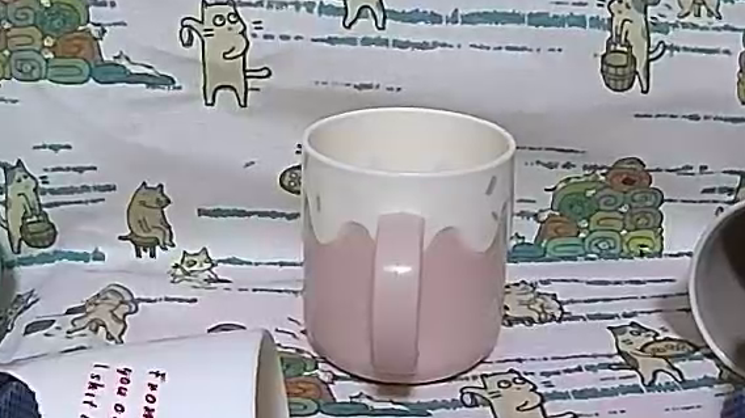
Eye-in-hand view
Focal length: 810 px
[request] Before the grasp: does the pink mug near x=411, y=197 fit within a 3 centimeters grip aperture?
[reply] No
